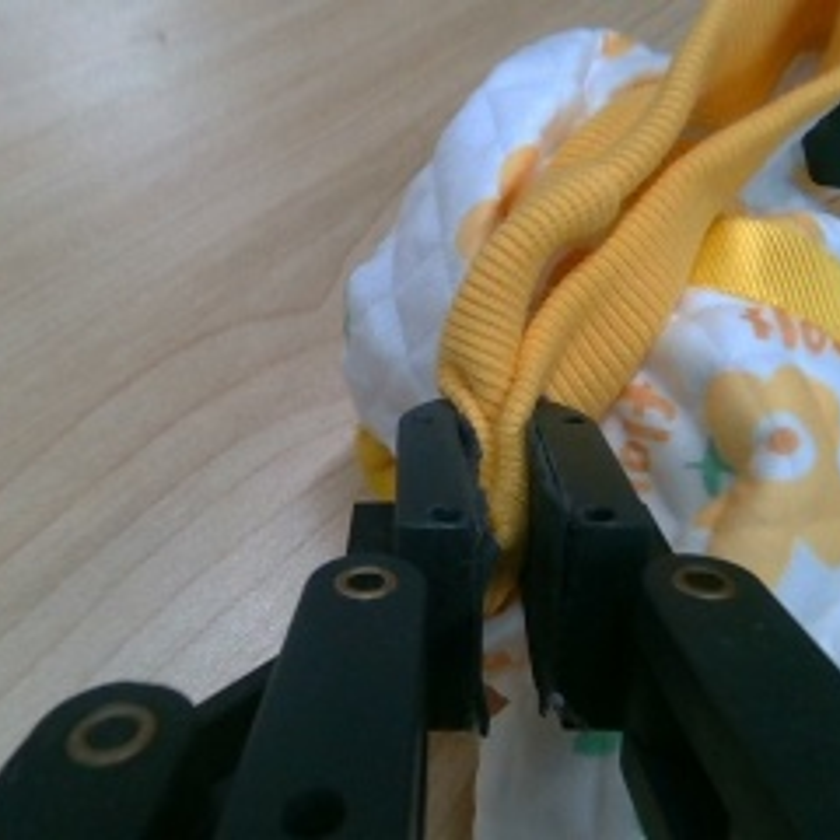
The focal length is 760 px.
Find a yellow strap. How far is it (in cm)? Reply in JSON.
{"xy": [642, 183], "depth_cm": 9.7}
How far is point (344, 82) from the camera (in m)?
0.219
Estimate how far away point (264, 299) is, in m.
0.176
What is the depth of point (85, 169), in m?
0.186
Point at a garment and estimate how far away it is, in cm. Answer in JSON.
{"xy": [705, 306], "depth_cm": 9.8}
